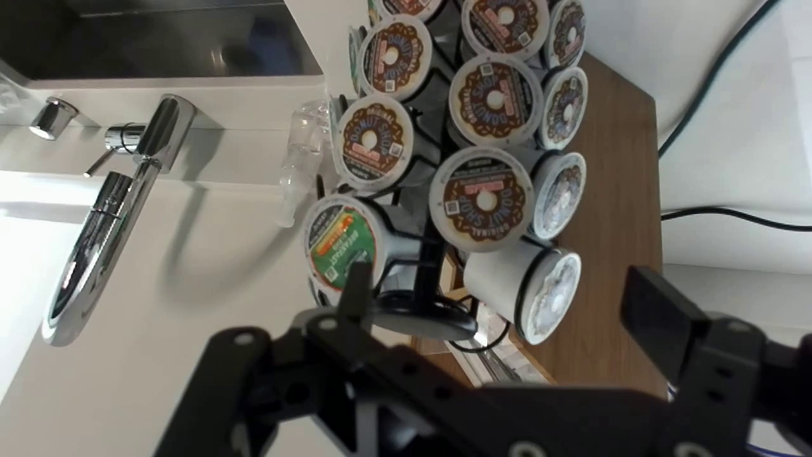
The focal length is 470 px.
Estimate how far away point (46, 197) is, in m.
0.90
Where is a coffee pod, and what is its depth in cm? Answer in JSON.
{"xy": [523, 278], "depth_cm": 22.7}
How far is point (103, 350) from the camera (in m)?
0.69
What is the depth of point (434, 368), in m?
0.09
